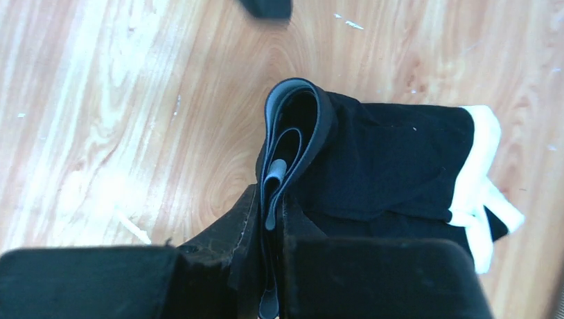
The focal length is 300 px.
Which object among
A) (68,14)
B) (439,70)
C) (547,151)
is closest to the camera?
(68,14)

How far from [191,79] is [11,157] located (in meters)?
0.110

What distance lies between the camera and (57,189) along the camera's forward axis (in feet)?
0.567

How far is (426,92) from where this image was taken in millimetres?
219

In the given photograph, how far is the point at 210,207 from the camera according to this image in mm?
191

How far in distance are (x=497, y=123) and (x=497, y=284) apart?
13.0 centimetres

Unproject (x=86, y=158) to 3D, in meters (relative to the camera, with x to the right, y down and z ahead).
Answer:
(-0.116, -0.001, 0.175)

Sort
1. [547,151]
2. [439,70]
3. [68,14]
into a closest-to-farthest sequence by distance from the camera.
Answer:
[68,14], [439,70], [547,151]

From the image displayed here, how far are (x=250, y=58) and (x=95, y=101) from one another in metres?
0.097

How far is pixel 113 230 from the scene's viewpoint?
0.179 m

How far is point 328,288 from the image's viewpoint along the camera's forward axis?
3.1 centimetres

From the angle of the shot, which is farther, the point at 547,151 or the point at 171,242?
the point at 547,151

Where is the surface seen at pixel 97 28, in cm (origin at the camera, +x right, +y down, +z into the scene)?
(-10.9, -7.8, 17.5)

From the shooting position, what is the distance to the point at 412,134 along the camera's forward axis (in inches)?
7.82

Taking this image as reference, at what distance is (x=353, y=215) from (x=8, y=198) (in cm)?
20.3

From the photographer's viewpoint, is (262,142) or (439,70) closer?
(262,142)

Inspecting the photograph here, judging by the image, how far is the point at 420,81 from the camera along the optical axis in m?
0.218

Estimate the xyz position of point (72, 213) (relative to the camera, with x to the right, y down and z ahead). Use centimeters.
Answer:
(-12.4, 3.2, 17.5)

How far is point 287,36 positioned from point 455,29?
0.132 meters

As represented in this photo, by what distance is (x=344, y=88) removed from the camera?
8.13 inches

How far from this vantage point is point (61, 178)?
173 millimetres

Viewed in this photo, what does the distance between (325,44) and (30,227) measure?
0.214 metres

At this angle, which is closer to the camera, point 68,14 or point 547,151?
point 68,14
